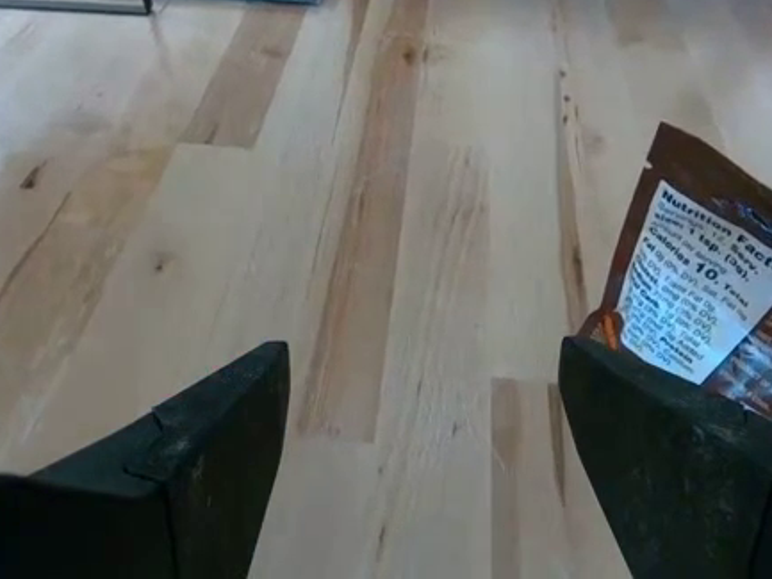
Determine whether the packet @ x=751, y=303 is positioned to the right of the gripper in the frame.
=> yes
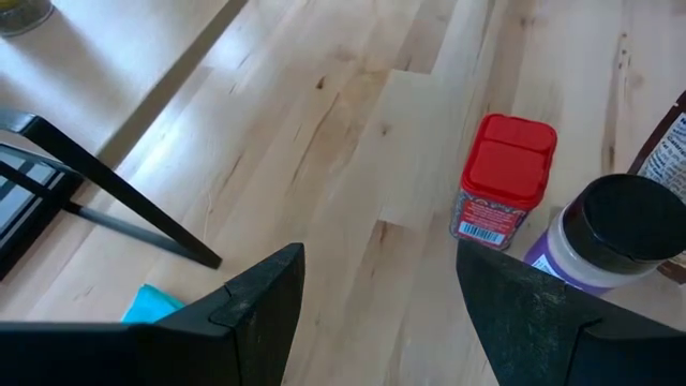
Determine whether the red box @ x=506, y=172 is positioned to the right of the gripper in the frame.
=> yes
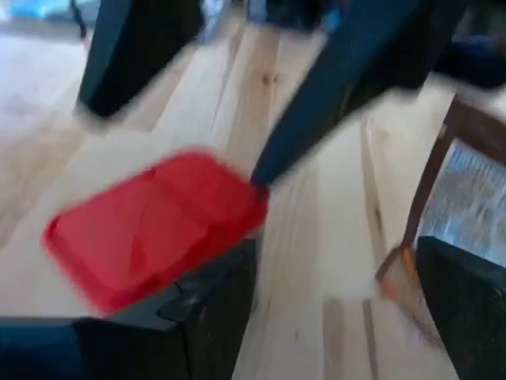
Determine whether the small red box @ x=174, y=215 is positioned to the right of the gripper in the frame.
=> no
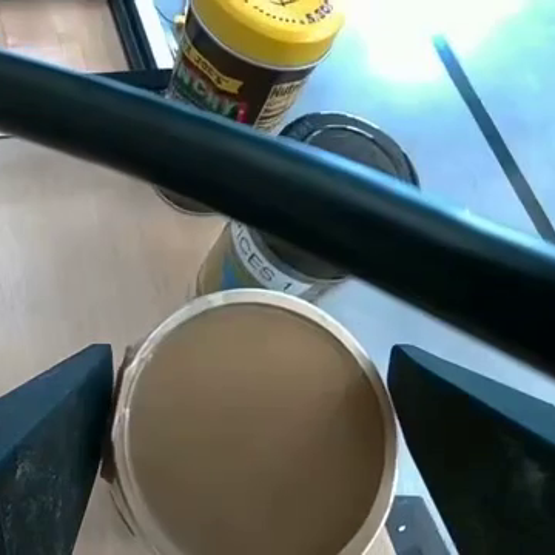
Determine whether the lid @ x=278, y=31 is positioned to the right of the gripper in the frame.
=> yes
